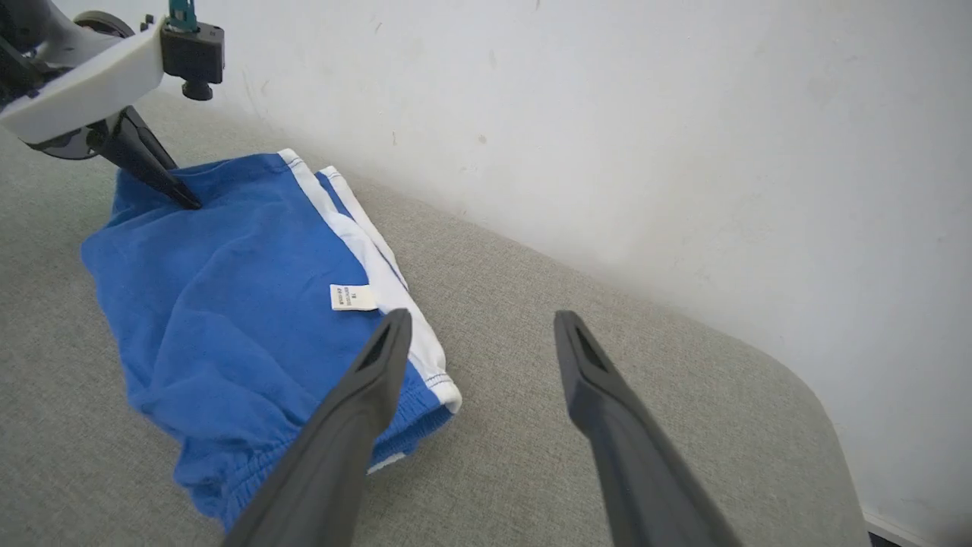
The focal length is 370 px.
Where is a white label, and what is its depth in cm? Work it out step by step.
Location: (352, 297)
Edges: (331, 297), (373, 297)
Span in the image = 373 - 331 = 42 px
Real span ≈ 2.6 cm
Depth = focal length · real span / span in the image = 370 · 2.6 / 42 = 22.9 cm
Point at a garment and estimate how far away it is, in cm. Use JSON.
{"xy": [217, 274], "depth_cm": 22.6}
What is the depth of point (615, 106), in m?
0.373
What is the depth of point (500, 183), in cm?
48.5
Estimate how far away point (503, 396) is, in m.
0.245
